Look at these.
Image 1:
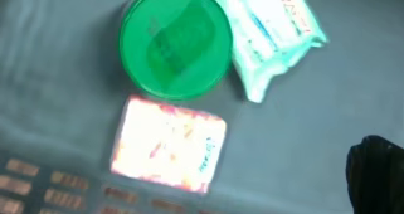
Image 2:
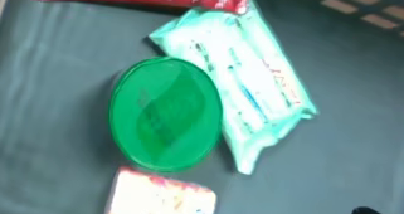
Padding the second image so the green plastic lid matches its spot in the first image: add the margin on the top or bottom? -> Bottom.
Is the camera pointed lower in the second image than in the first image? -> No.
